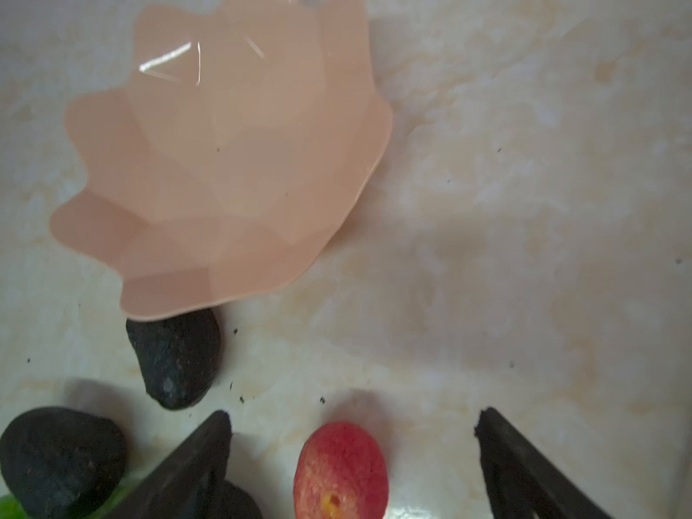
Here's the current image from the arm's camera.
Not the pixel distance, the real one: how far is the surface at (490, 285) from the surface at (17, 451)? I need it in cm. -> 33.1 cm
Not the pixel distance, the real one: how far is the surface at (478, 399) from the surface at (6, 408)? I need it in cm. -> 39.1 cm
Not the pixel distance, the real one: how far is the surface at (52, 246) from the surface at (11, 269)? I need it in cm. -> 4.8 cm
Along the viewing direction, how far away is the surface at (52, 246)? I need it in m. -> The depth is 0.293 m.
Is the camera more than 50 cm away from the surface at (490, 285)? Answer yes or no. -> no
